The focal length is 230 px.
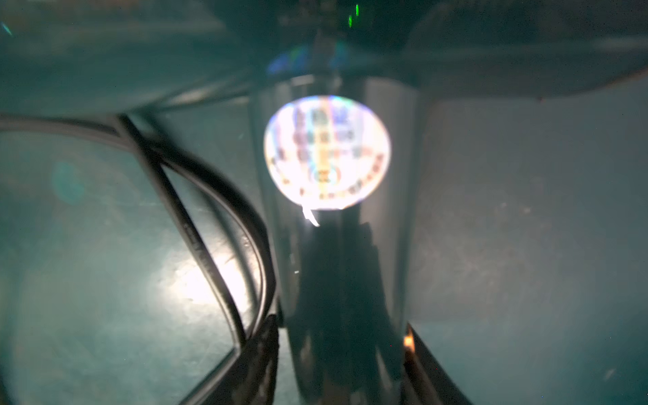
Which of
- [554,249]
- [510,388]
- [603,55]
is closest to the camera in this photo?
[603,55]

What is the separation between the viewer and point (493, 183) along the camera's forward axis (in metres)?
0.086

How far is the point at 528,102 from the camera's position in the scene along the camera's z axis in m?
0.078

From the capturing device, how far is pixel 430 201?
8.9 cm

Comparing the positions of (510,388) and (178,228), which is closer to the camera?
(178,228)

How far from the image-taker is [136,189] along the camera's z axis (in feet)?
0.296

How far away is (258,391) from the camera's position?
7.7 cm

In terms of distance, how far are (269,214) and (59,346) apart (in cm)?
12.0

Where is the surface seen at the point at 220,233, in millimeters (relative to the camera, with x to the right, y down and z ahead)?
(-42, 12, 94)

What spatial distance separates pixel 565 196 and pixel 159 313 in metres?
0.176

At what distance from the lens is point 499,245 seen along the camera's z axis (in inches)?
3.67

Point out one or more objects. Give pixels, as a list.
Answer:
- round sticker [326, 153]
- hair dryer [336, 281]

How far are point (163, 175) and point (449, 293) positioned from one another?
0.123 meters

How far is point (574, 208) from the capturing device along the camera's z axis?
88mm

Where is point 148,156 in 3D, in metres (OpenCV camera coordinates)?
(-0.060, -0.015, 0.080)

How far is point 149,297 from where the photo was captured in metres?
0.104

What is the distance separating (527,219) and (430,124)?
0.055 metres

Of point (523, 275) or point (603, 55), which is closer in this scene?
point (603, 55)
